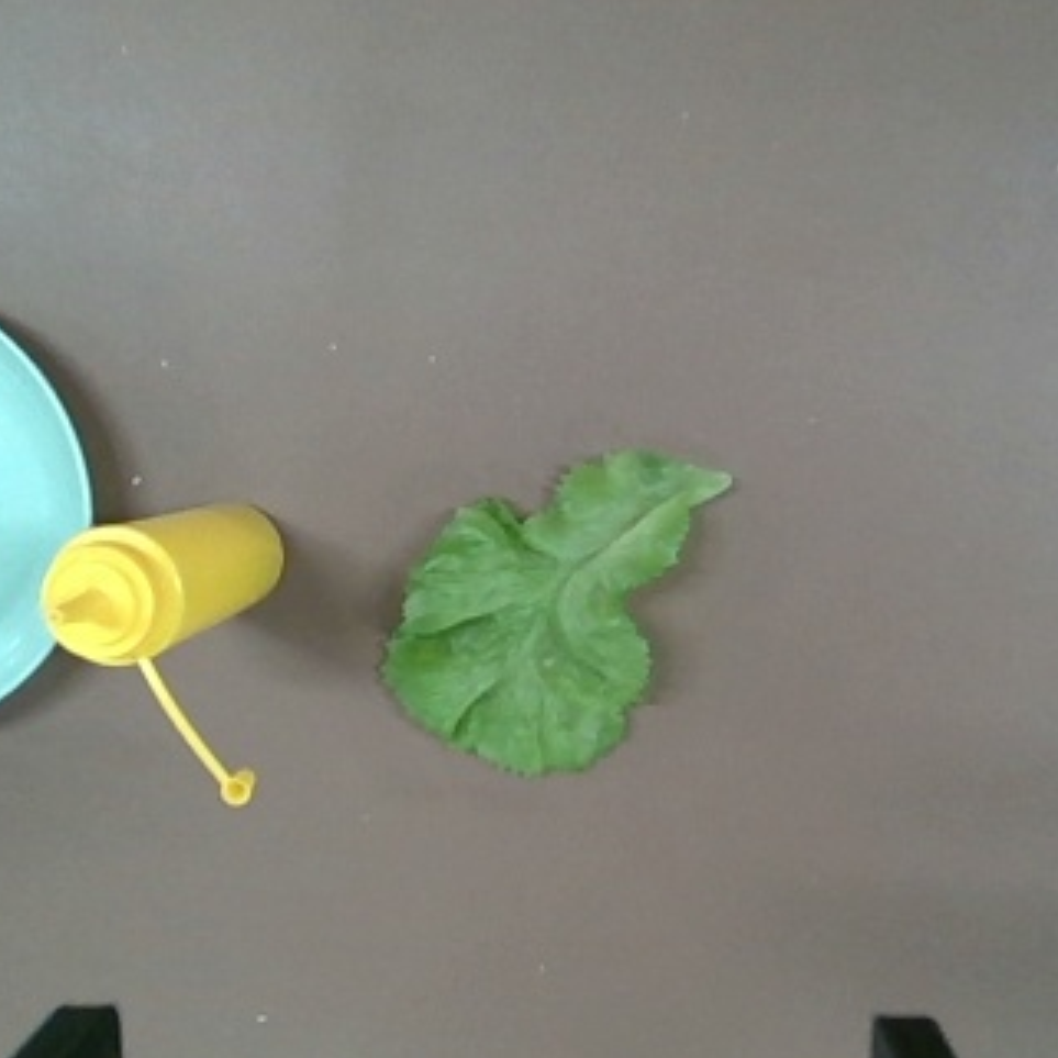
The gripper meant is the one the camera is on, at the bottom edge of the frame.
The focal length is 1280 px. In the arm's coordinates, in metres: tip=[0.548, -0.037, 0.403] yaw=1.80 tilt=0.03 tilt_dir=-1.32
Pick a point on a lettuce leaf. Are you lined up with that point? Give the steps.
Lettuce leaf: at (535, 617)
Going straight down, the gripper lands at: (580, 613)
Error right in the image ≈ -0.020 m
Error up in the image ≈ -0.003 m
Image right, in the arm's axes = (cos(yaw), sin(yaw)) = (cos(1.80), sin(1.80)) = (-0.227, 0.974)
Image up, in the arm's axes = (-sin(yaw), cos(yaw)) = (-0.974, -0.227)
Move = error right × image right + error up × image up = -0.020 × (-0.227, 0.974) + (-0.003) × (-0.974, -0.227) = (0.007, -0.019) m
Target = tip + move = (0.548, -0.037) + (0.007, -0.019) = (0.555, -0.056) m
Distance to move = √(0.007² + (-0.019)²) = 0.02025 m
Lined up (within 0.02 m)? 0.02025 ≥ 0.02, so no
